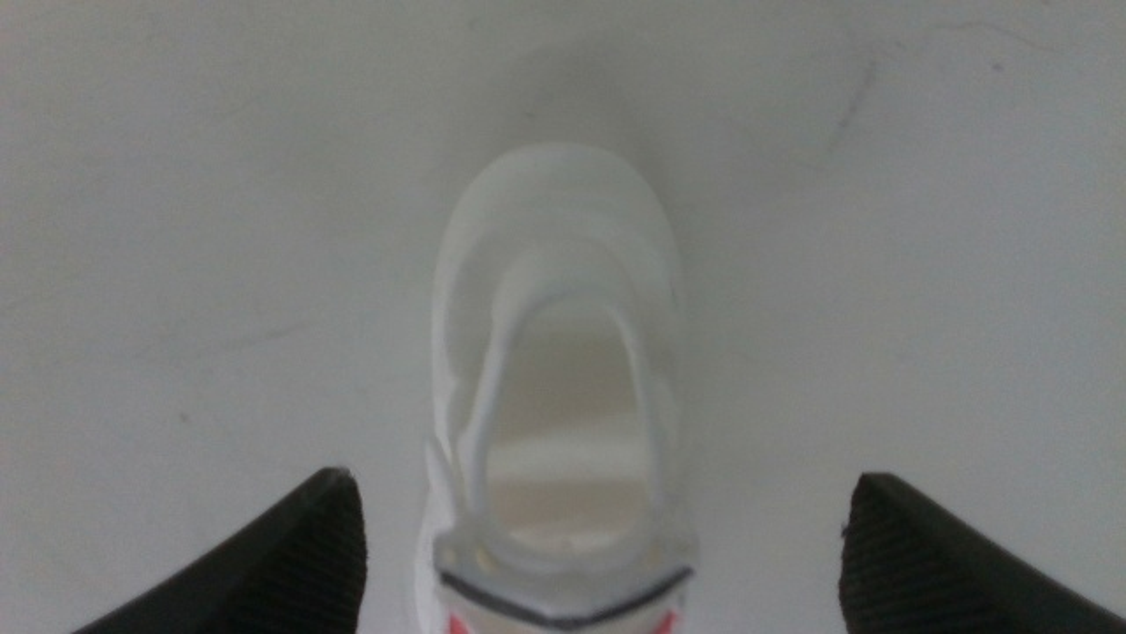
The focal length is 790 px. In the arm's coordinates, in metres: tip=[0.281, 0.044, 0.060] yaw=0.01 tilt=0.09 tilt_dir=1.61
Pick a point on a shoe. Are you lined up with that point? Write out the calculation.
Shoe: pixel (562, 381)
Where the gripper would land: (597, 416)
Gap right in the image: about -0.007 m
Gap up in the image: about 0.007 m
Image right, in the arm's axes = (cos(yaw), sin(yaw)) = (cos(0.01), sin(0.01)) = (1.000, 0.010)
Image up, in the arm's axes = (-sin(yaw), cos(yaw)) = (-0.010, 1.000)
Move = gap right * image right + gap up * image up = -0.007 * (1.000, 0.010) + 0.007 * (-0.010, 1.000) = (-0.007, 0.007) m
Target = tip + move = (0.281, 0.044) + (-0.007, 0.007) = (0.274, 0.051) m
Distance to move = sqrt((-0.007)^2 + 0.007^2) = 0.010 m
Lined up (within 0.02 m)? 0.010 < 0.02, so yes
